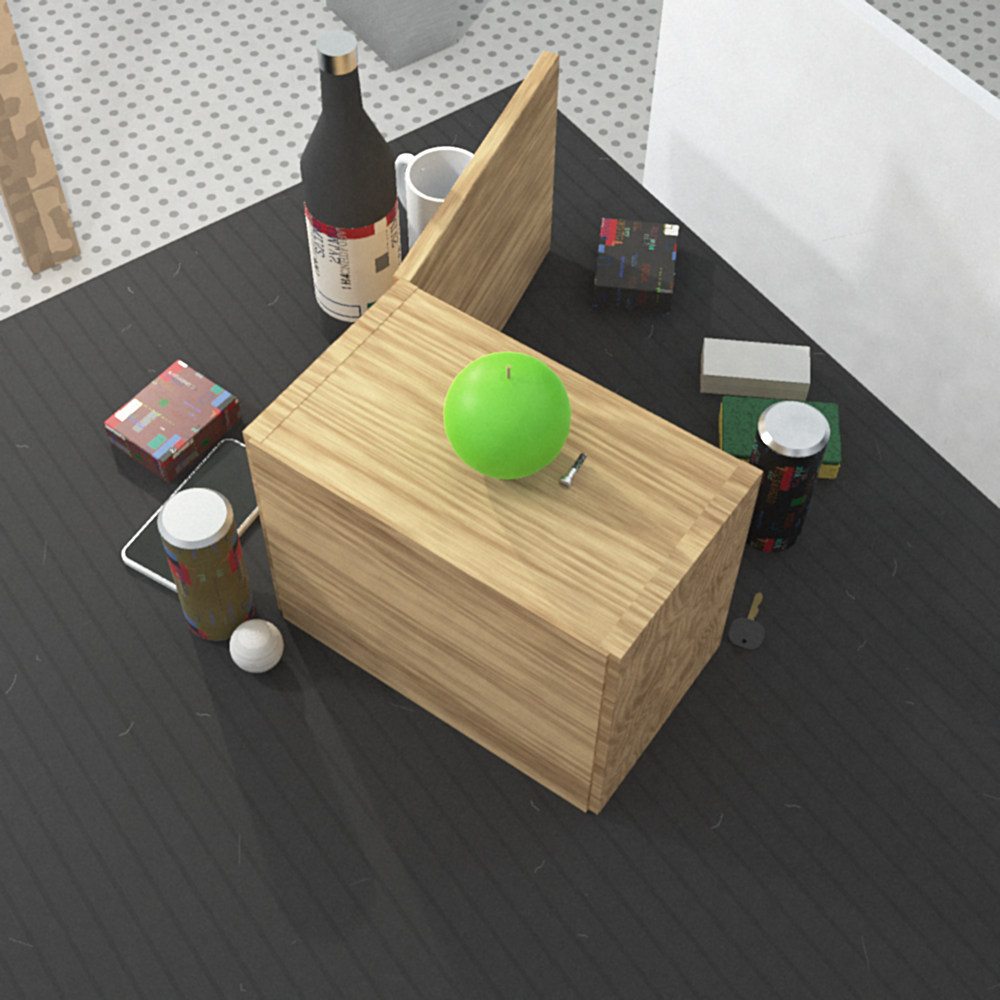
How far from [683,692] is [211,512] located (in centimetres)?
37.3

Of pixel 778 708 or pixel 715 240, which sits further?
pixel 715 240

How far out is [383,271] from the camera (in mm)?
1278

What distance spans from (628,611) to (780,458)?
253 millimetres

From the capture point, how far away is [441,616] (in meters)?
1.015

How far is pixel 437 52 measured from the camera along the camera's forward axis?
9.904 feet

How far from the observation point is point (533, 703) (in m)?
1.022

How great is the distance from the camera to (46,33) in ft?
9.977

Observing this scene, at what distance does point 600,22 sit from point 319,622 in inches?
87.52

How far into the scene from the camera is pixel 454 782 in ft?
3.636

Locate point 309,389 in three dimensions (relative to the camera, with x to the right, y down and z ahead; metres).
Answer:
(-0.129, -0.075, 1.033)

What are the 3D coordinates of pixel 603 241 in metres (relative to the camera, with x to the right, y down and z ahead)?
(0.094, -0.235, 1.392)

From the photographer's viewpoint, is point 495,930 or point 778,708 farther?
point 778,708

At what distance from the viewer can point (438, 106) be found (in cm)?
292.5

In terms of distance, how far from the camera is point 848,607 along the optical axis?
3.933ft

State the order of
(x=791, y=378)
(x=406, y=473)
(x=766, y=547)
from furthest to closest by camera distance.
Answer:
(x=791, y=378), (x=766, y=547), (x=406, y=473)

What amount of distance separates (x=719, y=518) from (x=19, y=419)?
643mm
